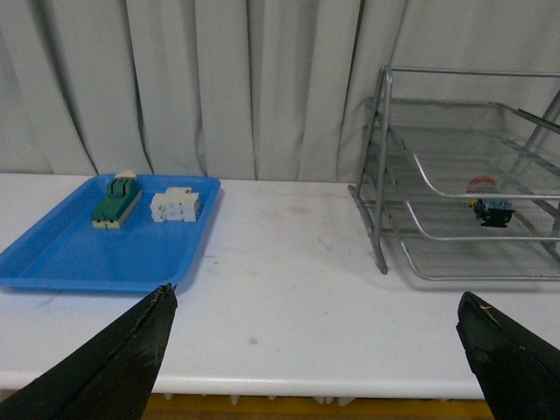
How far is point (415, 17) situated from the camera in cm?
58.4

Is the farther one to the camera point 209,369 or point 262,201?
point 262,201

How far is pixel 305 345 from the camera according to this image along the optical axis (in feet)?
1.33

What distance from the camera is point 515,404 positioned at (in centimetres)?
7.7

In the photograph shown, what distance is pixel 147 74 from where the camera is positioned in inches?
25.34

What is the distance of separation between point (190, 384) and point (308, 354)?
132 mm

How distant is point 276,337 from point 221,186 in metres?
0.42

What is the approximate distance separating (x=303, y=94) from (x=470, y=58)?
0.31 meters

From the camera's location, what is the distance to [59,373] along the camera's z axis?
6.6 centimetres

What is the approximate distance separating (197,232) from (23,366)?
27.1cm

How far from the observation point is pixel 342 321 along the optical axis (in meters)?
0.44

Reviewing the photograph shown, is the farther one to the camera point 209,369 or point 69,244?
point 69,244

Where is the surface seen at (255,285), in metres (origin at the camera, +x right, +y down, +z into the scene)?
(-0.034, 0.100, 0.496)

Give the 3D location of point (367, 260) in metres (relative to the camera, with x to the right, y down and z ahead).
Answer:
(0.138, 0.071, 0.547)

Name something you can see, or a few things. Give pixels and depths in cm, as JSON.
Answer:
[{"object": "blue plastic tray", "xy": [78, 255], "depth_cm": 54.3}]

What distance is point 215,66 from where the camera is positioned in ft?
2.06

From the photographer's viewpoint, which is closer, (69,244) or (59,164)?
(69,244)

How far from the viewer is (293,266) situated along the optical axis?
534 millimetres
